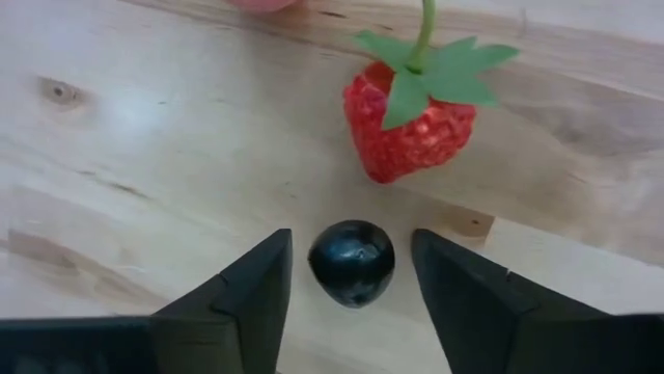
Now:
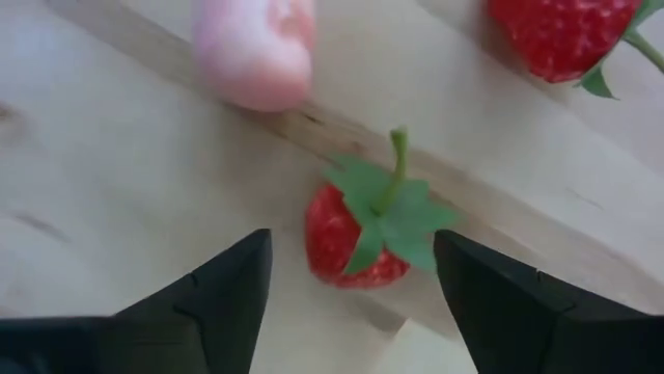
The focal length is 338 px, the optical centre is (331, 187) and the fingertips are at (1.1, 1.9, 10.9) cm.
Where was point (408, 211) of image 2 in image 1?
[453, 63]
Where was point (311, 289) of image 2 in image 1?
[375, 200]
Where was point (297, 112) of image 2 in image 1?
[316, 12]
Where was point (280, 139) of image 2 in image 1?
[306, 46]
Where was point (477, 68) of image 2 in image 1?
out of view
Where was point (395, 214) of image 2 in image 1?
[439, 69]
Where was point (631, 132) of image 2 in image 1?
out of view
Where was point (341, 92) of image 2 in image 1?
out of view
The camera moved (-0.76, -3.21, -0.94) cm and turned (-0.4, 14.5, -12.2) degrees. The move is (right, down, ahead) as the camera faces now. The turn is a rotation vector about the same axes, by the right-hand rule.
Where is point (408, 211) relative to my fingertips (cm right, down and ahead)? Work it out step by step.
Match in image 1: (453, 63)
Lens distortion: small
Corrected for the turn = (453, 63) rotated by (0.4, -14.5, 12.2) degrees = (385, 86)
Shift in y = 86 - 211 = -125 px
Pixels from centre = 86 - 187 = -101 px
Depth = (focal length · move down - pixels from centre · move ahead) / shift = (338 · (-3.21) - (-101) · (-0.94)) / (-125) = (-1084.98 - 94.94) / (-125) = -1179.92 / (-125) = 9.4 cm
Right of the camera = (x - centre x) · depth / focal length = (408 - 331) · 9.4 / 338 = 2.1 cm
Down from the camera = (y - centre y) · depth / focal length = (211 - 187) · 9.4 / 338 = 0.7 cm
From the fingertips = (right, down, depth) - fingertips = (2.1, 0.7, 9.4) - (1.1, 1.9, 10.9) = (1.0, -1.2, -1.5) cm
If I closed now, would that point be between the fingertips? maybe
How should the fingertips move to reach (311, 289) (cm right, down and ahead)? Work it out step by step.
Match in image 1: (375, 200)
Lens distortion: small
Corrected for the turn = (375, 200) rotated by (0.4, -14.5, 12.2) degrees = (286, 198)
Shift in y = 198 - 289 = -91 px
Pixels from centre = 198 - 187 = 11 px
Depth = (focal length · move down - pixels from centre · move ahead) / shift = (338 · (-3.21) - 11 · (-0.94)) / (-91) = (-1084.98 - (-10.34)) / (-91) = -1074.64 / (-91) = 11.8 cm
Right of the camera = (x - centre x) · depth / focal length = (311 - 331) · 11.8 / 338 = -0.7 cm
Down from the camera = (y - centre y) · depth / focal length = (289 - 187) · 11.8 / 338 = 3.6 cm
From the fingertips = (right, down, depth) - fingertips = (-0.7, 3.6, 11.8) - (1.1, 1.9, 10.9) = (-1.8, 1.7, 0.9) cm
If I closed now, would that point be between the fingertips? no
